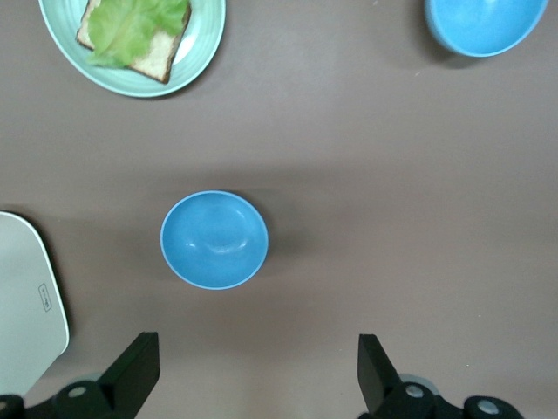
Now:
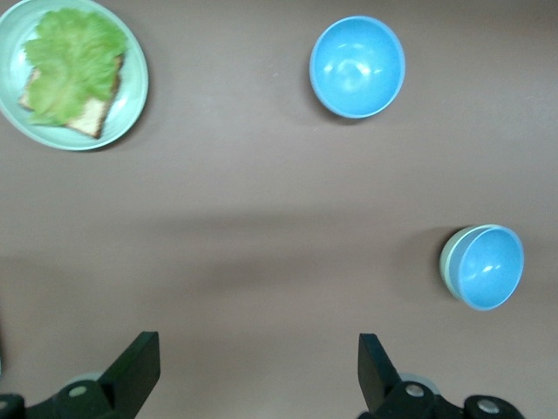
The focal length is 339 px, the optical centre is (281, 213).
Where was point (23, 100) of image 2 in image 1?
[82, 35]
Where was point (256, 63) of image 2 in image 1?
out of view
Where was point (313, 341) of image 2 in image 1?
[393, 316]
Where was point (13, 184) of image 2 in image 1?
[72, 137]
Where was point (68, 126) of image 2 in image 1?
[132, 67]
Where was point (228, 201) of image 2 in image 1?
[311, 159]
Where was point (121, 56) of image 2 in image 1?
out of view
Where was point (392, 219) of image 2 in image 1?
[496, 183]
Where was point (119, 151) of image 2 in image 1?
[188, 99]
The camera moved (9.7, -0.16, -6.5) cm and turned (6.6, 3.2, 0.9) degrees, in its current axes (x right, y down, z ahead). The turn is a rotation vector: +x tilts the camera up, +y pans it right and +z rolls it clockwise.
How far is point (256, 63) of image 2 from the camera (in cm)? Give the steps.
Match in image 1: out of view, so can't triangulate
Depth by eye ≈ 50.1 cm
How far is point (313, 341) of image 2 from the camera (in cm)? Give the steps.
Match in image 1: (393, 316)
Lens distortion: small
Without the rotation = (393, 316) rotated by (-6.6, -3.2, -0.9) degrees = (379, 356)
Disparity in x = 379 − 313 = 66 px
Pixels from centre = 379 − 281 = 98 px
Depth = (focal length × move right − pixels from centre × move ahead) ÷ disparity = (339 × 9.7 − 98 × (-6.5)) ÷ 66 = (3288.3 − (-637)) ÷ 66 = 3925.3 ÷ 66 = 59.5 cm
